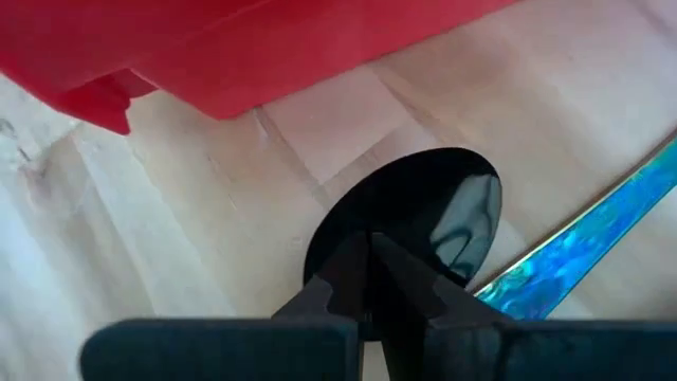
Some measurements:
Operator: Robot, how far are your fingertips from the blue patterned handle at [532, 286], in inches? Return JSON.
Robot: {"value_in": 2.0}
